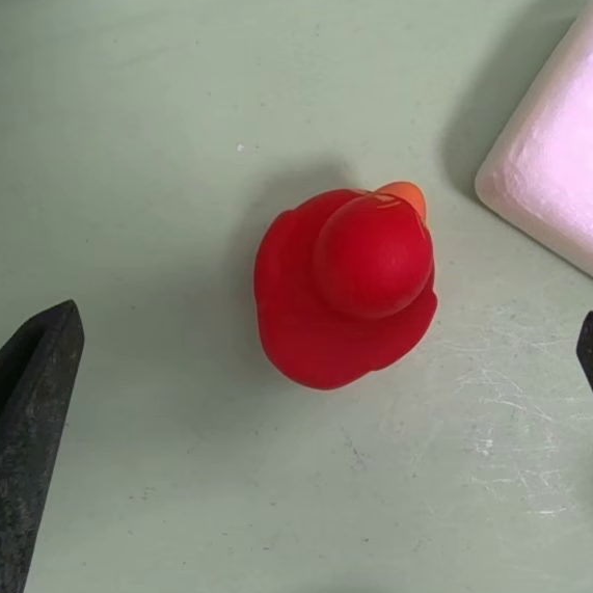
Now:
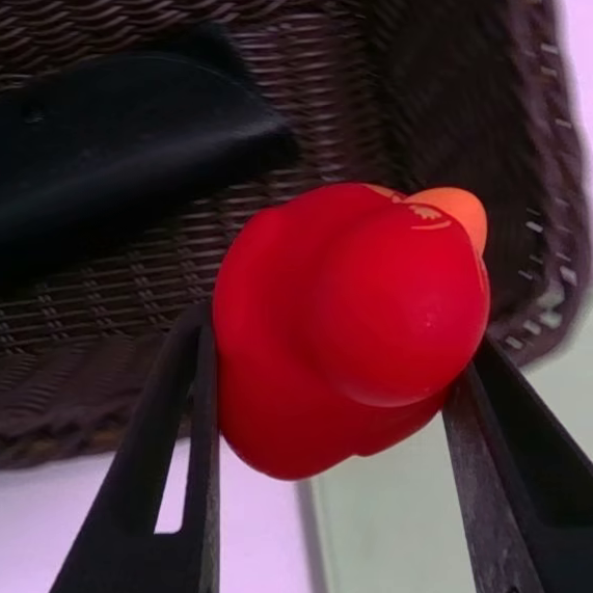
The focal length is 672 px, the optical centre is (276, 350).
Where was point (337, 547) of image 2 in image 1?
out of view
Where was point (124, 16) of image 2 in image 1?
out of view
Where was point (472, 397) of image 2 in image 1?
on the gripper
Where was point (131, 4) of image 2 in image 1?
out of view
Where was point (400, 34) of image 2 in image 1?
out of view
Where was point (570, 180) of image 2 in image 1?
out of view
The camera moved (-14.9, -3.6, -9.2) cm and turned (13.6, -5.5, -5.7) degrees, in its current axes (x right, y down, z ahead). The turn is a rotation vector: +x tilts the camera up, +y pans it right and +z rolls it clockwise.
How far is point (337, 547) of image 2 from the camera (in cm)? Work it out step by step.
Same point in image 1: out of view, so can't triangulate
Depth ≈ 28.1 cm
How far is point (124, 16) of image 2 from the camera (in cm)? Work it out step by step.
Same point in image 1: out of view, so can't triangulate
Depth ≈ 27.8 cm
